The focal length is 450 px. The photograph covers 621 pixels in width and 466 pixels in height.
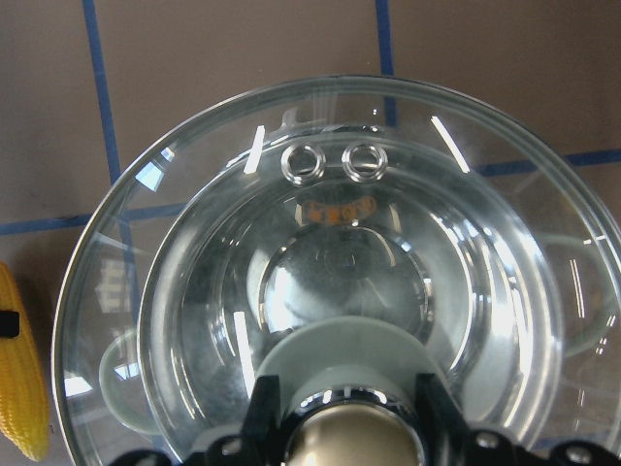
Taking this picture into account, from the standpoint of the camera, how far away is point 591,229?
21.0 cm

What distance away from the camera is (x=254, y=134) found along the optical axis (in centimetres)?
22.4

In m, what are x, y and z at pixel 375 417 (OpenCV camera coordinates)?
(0.018, 0.057, 0.136)

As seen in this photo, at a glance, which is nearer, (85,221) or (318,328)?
(318,328)

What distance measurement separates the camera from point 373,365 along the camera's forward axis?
16.4 centimetres

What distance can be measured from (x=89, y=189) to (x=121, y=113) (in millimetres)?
73

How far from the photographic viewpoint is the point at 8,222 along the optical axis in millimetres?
401

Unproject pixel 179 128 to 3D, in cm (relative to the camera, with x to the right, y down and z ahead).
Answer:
(-6.3, -4.7, 20.6)

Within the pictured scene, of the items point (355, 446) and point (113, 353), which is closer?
point (355, 446)

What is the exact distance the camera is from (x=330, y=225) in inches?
10.81

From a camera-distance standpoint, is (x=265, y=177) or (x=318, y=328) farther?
(x=265, y=177)

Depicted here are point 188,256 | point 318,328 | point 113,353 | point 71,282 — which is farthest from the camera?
point 188,256

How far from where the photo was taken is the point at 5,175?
396mm

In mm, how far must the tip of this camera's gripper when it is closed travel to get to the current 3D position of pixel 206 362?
124

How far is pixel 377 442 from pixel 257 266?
0.515 feet

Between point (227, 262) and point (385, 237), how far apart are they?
0.324 feet

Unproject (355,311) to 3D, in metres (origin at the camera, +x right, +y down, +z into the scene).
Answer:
(0.025, 0.052, 0.287)

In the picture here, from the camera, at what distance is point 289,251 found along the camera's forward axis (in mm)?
276

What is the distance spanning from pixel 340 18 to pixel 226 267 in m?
0.222

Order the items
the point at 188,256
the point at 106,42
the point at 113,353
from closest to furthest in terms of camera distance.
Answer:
the point at 113,353 → the point at 188,256 → the point at 106,42

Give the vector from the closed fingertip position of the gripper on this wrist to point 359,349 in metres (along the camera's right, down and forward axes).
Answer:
(0.005, -0.016, 0.008)

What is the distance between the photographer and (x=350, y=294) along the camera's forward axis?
0.290 metres

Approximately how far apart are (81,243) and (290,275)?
12.0 centimetres

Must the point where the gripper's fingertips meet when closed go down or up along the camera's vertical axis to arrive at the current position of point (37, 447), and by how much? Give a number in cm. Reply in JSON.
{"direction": "down", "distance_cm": 13.3}

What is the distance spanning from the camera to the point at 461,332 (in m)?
0.270

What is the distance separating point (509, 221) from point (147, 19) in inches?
12.73

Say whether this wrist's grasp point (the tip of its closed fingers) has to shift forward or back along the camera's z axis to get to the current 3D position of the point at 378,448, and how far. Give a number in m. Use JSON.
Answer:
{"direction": "back", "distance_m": 0.028}
